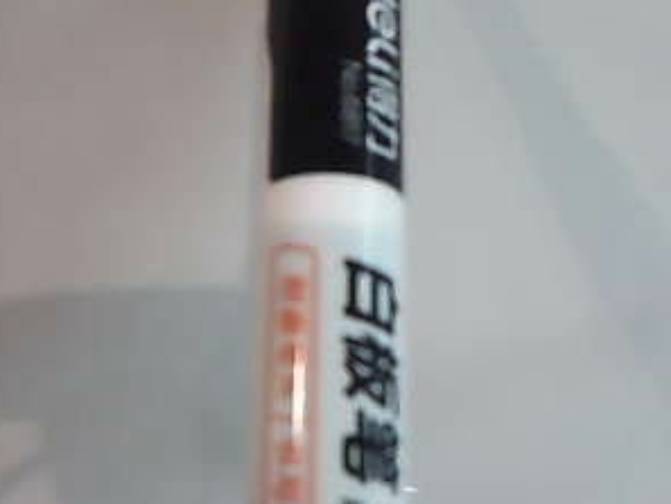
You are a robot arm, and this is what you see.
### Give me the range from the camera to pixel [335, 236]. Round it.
10 cm

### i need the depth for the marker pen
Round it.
10 cm

